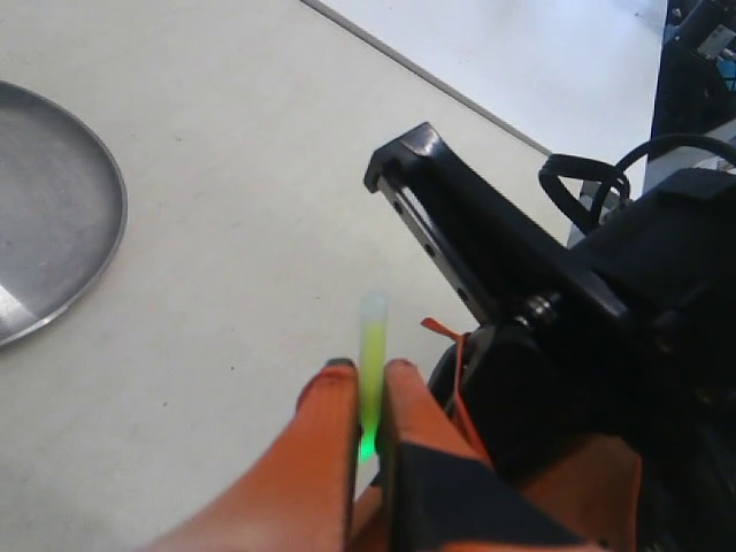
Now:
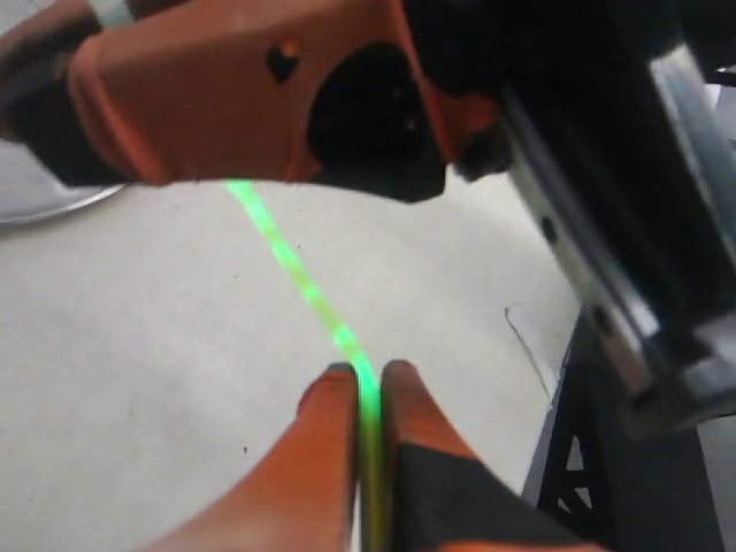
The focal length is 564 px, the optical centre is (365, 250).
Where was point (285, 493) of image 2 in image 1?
on the gripper
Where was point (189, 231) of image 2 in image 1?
[114, 360]
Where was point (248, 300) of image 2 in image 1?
[176, 429]
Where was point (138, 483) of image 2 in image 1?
out of view
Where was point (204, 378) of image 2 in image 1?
[125, 521]
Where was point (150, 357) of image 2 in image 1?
[67, 502]
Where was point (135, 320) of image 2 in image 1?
[52, 462]
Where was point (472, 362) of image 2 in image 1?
hidden
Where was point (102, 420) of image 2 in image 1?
out of view
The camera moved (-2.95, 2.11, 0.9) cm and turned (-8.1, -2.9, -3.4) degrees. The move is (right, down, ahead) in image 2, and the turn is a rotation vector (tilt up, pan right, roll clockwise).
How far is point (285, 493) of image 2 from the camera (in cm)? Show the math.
In image 1: it moves with the camera, so can't triangulate
Depth ≈ 6.9 cm
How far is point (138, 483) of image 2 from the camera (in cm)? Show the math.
In image 1: out of view, so can't triangulate
Depth ≈ 30.0 cm
